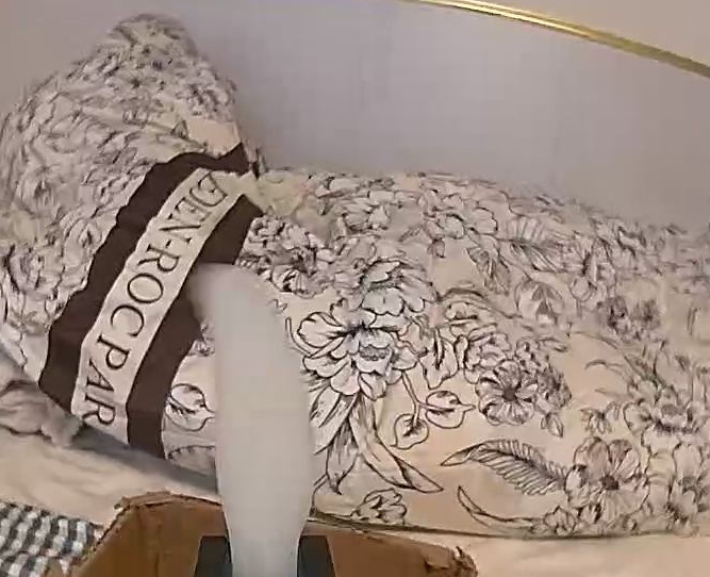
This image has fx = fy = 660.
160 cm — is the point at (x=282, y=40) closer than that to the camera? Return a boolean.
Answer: true
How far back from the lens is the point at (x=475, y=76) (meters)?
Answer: Estimated at 1.253 m.
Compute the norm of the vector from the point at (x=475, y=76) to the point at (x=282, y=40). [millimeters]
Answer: That's roughly 385 mm.
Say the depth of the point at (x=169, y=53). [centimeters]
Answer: Somewhere near 99.3 cm.
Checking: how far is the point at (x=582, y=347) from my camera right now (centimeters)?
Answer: I'd say 74.6 cm.
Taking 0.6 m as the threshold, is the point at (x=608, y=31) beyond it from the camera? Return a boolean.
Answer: true
